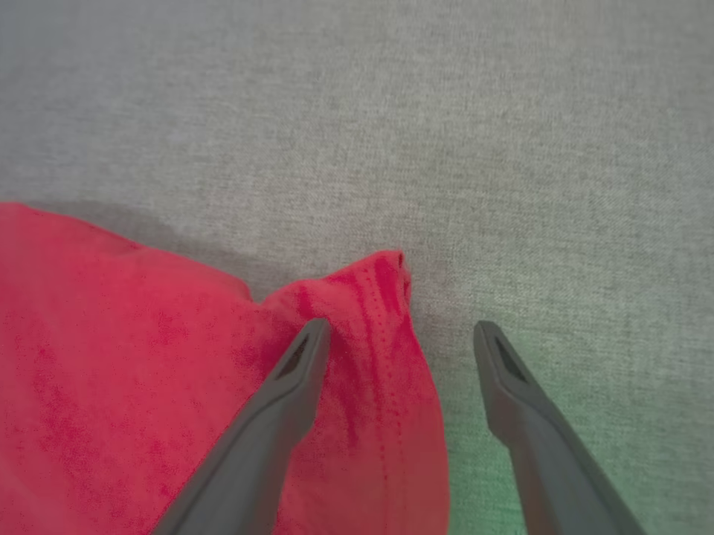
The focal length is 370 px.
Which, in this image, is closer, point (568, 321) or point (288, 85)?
point (568, 321)

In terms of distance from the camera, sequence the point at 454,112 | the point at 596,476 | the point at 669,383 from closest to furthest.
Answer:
the point at 596,476, the point at 669,383, the point at 454,112

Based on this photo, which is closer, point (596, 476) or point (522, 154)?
point (596, 476)

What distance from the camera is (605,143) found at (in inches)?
5.06

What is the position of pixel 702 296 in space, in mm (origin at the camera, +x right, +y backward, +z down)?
(114, -108, 10)

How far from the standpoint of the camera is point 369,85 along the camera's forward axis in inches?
6.05

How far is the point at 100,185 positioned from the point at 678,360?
0.223 metres

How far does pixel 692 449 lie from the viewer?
98 mm

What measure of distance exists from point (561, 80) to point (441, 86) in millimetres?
49

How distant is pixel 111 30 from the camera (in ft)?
0.643

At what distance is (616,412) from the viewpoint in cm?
10.4

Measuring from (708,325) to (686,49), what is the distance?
0.401 feet

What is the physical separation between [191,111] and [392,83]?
0.087m

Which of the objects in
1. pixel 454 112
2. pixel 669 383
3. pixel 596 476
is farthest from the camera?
pixel 454 112

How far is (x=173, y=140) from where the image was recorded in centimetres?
16.0

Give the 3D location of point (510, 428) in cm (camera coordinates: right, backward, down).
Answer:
(3.3, -7.6, 3.5)

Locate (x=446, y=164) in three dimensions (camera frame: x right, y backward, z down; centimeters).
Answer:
(3.4, -13.6, -3.9)

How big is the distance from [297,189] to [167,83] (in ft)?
0.287

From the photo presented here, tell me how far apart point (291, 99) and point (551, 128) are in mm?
106

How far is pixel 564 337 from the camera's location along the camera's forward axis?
0.367 feet

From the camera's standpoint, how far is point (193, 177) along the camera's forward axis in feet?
0.500

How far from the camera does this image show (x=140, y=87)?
0.175 metres
